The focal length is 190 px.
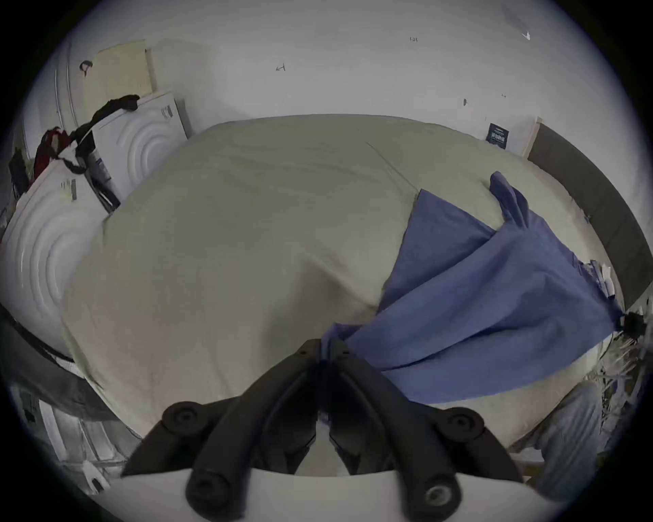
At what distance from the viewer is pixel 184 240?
247mm

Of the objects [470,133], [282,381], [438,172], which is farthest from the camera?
[470,133]

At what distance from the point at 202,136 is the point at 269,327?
3.097 feet

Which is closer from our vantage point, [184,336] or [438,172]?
[184,336]

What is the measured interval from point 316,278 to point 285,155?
331 mm

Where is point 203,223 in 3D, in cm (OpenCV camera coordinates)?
(-19.8, -6.1, 26.6)

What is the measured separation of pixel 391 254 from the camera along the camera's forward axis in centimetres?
22.1

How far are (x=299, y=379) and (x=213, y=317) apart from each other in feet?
0.502

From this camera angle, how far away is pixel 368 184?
1.012 feet

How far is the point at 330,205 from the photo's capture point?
0.274 meters

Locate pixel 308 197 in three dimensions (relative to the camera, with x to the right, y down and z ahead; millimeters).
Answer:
(-29, -100, 287)

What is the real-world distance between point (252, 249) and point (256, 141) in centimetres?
43.9

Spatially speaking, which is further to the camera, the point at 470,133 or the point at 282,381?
the point at 470,133

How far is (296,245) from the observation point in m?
0.232

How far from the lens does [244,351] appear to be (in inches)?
6.28

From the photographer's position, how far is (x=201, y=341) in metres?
0.163

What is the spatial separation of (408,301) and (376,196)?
7.34 inches

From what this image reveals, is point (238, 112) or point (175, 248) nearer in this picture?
point (175, 248)

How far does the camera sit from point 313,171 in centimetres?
33.9

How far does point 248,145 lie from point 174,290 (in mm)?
460

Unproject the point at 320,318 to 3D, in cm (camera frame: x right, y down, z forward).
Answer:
(-0.6, 5.5, 17.9)

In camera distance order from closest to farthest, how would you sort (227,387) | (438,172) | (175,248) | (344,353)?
(344,353)
(227,387)
(175,248)
(438,172)

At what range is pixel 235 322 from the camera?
176mm
